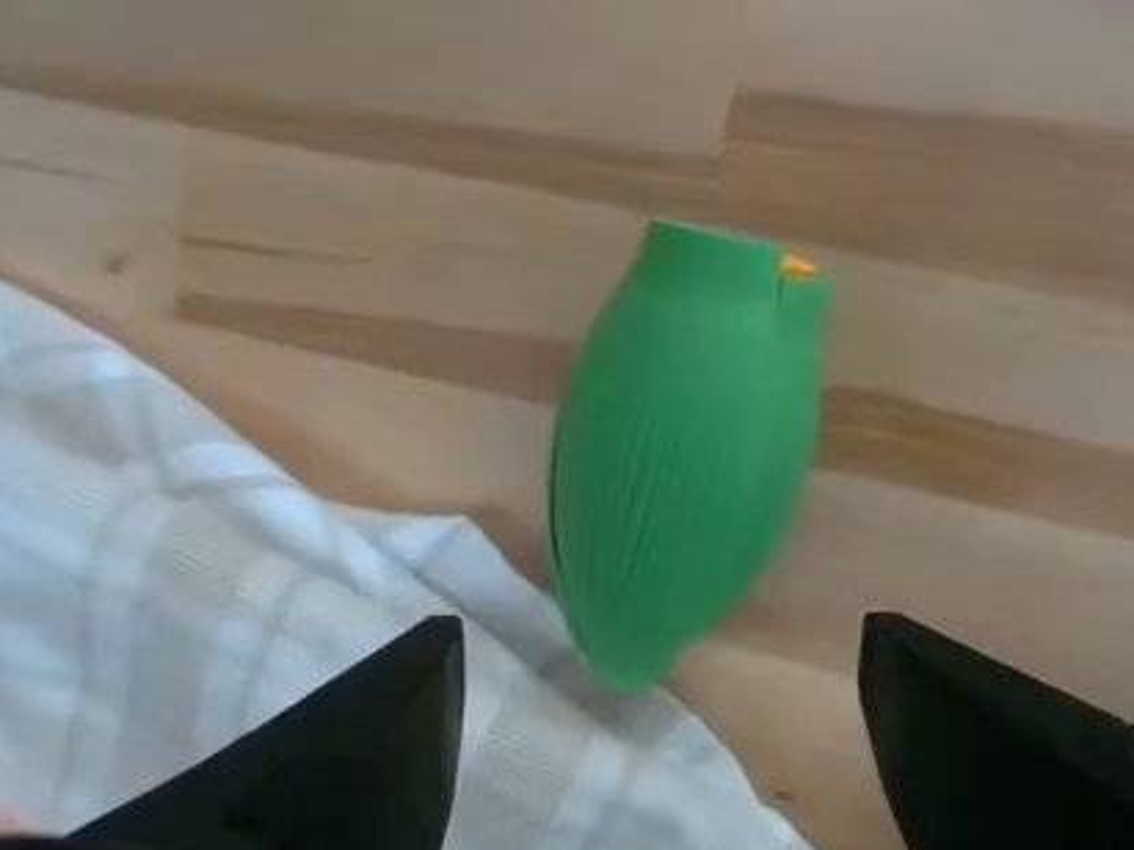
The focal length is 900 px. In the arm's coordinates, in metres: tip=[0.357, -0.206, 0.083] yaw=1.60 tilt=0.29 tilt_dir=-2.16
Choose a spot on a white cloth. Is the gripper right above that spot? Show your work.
White cloth: pixel (28, 589)
Going straight down, the gripper lands at: (716, 548)
Error right in the picture ≈ -0.151 m
Error up in the picture ≈ -0.019 m
Picture right, in the arm's axes = (cos(yaw), sin(yaw)) = (cos(1.60), sin(1.60)) = (-0.029, 1.000)
Picture up, in the arm's axes = (-sin(yaw), cos(yaw)) = (-1.000, -0.029)
Move = error right · picture right + error up · picture up = -0.151 · (-0.029, 1.000) + (-0.019) · (-1.000, -0.029) = (0.023, -0.150) m
Goal = tip + move = (0.357, -0.206) + (0.023, -0.150) = (0.380, -0.356) m
Length of the move = √(0.023² + (-0.150)²) = 0.152 m
Lined up (within 0.02 m)? 0.152 ≥ 0.02, so no
